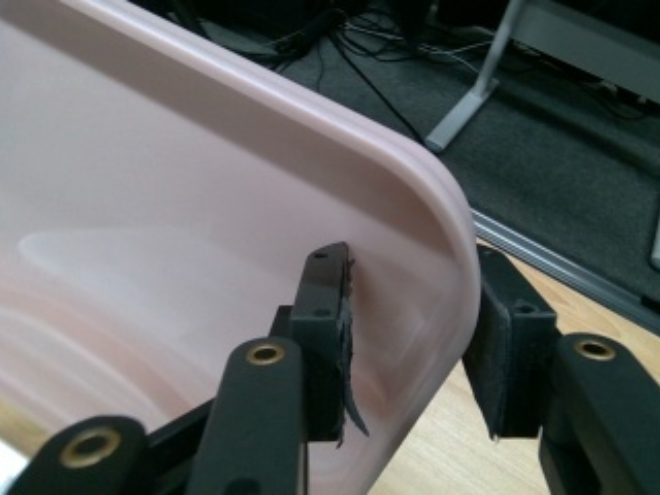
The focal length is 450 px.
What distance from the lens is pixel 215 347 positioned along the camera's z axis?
0.18 m

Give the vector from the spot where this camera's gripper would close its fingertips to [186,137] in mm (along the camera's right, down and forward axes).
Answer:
(-65, -43, 42)

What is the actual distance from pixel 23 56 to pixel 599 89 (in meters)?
2.04

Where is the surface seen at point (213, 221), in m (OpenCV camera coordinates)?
(-0.041, -0.009, 0.165)

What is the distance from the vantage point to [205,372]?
0.597 ft

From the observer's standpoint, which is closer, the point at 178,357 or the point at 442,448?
the point at 178,357

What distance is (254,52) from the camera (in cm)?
159.3

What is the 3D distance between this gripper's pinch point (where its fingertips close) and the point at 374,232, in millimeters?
15

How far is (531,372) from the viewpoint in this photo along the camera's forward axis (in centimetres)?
7.6

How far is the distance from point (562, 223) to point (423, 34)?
100.5 centimetres

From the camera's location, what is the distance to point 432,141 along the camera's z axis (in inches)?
55.70

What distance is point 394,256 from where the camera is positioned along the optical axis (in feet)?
0.39

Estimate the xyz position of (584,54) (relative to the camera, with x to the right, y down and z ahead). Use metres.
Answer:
(0.815, -0.618, 1.365)

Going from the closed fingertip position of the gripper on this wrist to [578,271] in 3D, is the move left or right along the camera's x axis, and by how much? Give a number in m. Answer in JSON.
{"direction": "right", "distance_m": 0.693}

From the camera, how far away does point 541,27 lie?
1.38m

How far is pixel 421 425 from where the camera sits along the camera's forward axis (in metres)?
0.32

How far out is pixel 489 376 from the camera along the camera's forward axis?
83mm

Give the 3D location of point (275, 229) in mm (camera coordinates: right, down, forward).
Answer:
(-17, -6, 148)

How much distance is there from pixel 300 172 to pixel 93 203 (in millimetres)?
103

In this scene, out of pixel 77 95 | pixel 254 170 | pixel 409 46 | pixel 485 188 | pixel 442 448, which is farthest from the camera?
pixel 409 46

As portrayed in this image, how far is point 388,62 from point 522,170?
0.66m

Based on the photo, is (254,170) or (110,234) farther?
(110,234)

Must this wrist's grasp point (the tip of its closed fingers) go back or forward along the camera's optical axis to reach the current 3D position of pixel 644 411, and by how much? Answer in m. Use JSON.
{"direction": "back", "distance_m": 0.056}

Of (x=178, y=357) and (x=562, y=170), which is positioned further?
(x=562, y=170)

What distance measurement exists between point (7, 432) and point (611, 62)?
5.454 feet

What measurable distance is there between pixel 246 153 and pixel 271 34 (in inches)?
66.71

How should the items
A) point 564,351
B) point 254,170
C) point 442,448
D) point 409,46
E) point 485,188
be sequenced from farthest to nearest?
point 409,46 > point 485,188 > point 442,448 > point 254,170 > point 564,351
